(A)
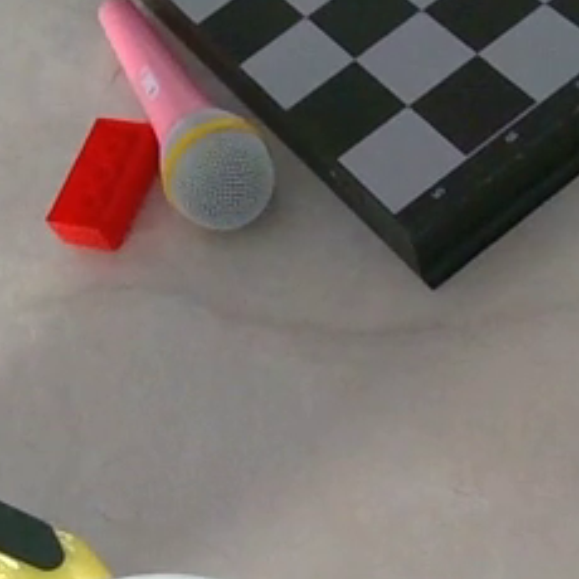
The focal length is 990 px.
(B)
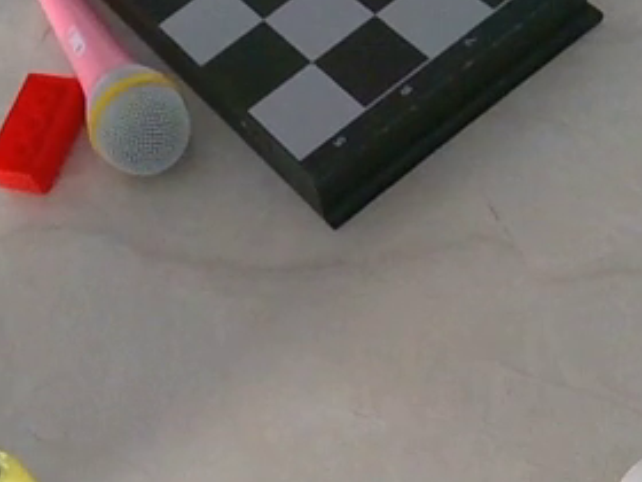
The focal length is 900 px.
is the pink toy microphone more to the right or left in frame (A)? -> left
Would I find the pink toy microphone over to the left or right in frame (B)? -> left
